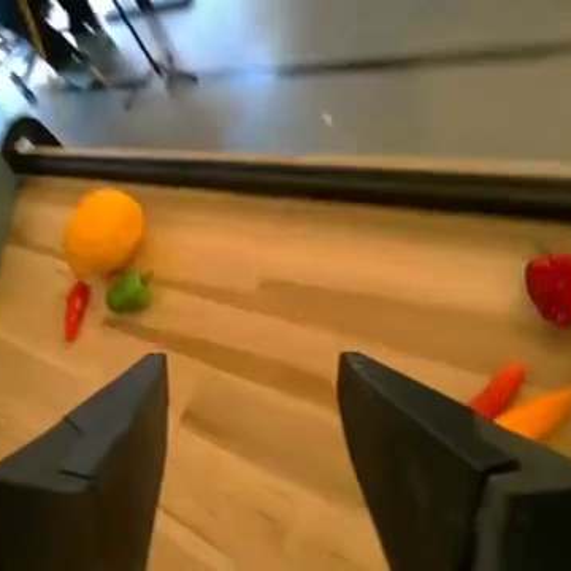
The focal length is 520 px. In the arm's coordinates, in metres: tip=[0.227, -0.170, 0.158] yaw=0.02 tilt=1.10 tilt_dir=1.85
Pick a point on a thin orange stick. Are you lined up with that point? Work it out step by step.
Thin orange stick: at (533, 417)
Spot straight below the gripper: (412, 545)
Offset right in the picture ≈ 0.065 m
Offset up in the picture ≈ 0.045 m
Picture right, in the arm's axes = (cos(yaw), sin(yaw)) = (cos(0.02), sin(0.02)) = (1.000, 0.020)
Picture up, in the arm's axes = (-sin(yaw), cos(yaw)) = (-0.020, 1.000)
Move = offset right × picture right + offset up × picture up = 0.065 × (1.000, 0.020) + 0.045 × (-0.020, 1.000) = (0.064, 0.046) m
Target = tip + move = (0.227, -0.170) + (0.064, 0.046) = (0.291, -0.124) m
Length of the move = √(0.064² + 0.046²) = 0.079 m
Lined up (within 0.02 m)? 0.079 ≥ 0.02, so no
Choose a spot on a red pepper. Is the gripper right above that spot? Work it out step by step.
Red pepper: at (80, 294)
Spot straight below the gripper: (412, 545)
Offset right in the picture ≈ -0.217 m
Offset up in the picture ≈ 0.210 m
Picture right, in the arm's axes = (cos(yaw), sin(yaw)) = (cos(0.02), sin(0.02)) = (1.000, 0.020)
Picture up, in the arm's axes = (-sin(yaw), cos(yaw)) = (-0.020, 1.000)
Move = offset right × picture right + offset up × picture up = -0.217 × (1.000, 0.020) + 0.210 × (-0.020, 1.000) = (-0.221, 0.206) m
Target = tip + move = (0.227, -0.170) + (-0.221, 0.206) = (0.006, 0.036) m
Length of the move = √((-0.221)² + 0.206²) = 0.302 m
Lined up (within 0.02 m)? 0.302 ≥ 0.02, so no
